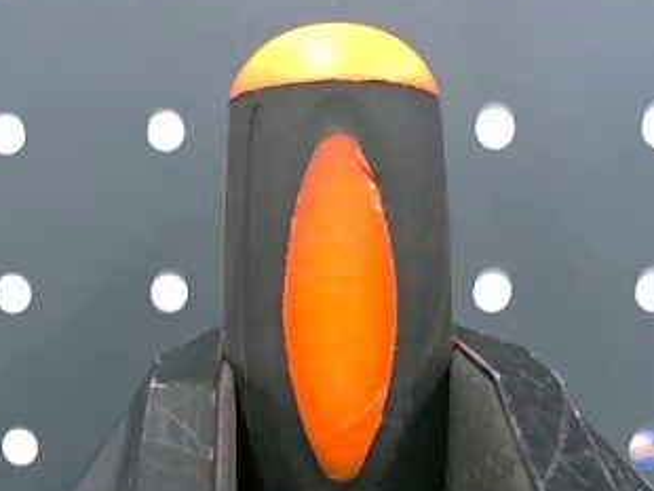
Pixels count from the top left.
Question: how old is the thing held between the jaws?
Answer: Can't tell its age from the photo.

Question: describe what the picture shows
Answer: A close-up of a black and orange rounded object held upright between two scuffed dark gripper jaws, in front of a grey panel with rows of round white holes.

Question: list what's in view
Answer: A black and orange handle-like object, two dark gripper jaws, and a grey panel with round holes.

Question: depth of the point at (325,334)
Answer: about 8 centimeters

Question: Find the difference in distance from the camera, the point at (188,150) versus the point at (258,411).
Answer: about 6 centimeters

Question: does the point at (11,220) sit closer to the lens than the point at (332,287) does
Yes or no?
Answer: no

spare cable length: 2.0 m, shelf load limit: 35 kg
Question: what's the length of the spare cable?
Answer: The spare cable is 2.0 m long.

